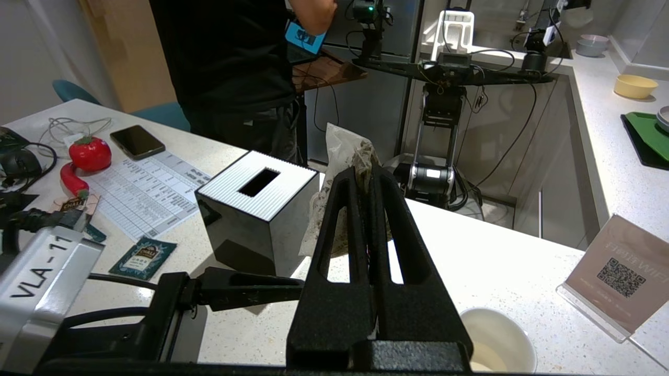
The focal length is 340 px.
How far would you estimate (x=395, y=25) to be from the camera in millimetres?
1493

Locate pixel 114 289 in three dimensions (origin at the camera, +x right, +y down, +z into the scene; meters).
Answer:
(-0.350, 0.153, 0.530)

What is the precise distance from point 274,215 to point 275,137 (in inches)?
24.54

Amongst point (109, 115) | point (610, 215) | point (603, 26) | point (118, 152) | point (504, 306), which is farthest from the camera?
point (603, 26)

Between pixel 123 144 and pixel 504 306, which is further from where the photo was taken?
pixel 123 144

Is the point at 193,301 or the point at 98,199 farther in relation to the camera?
the point at 98,199

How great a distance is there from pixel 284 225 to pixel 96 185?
1.769 feet

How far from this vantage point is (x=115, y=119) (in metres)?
0.986

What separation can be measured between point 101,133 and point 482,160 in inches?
62.68

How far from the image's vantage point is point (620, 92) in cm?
111.8

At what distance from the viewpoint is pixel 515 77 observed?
1.262 m

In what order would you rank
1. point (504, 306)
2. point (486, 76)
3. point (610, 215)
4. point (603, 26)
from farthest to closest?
point (603, 26)
point (486, 76)
point (610, 215)
point (504, 306)

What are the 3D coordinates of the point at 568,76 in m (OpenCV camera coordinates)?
(0.981, -0.487, 1.348)

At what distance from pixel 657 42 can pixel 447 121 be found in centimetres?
77.1

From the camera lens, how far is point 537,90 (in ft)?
4.559

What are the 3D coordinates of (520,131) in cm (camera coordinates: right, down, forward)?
(87.0, -28.7, 151.3)

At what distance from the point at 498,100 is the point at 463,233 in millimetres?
1106

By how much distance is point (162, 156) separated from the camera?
0.823 meters

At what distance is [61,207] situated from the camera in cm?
67.5

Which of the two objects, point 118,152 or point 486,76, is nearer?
point 118,152

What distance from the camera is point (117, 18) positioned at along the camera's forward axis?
170.7cm

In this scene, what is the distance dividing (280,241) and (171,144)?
561 mm

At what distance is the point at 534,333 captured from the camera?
0.470 m
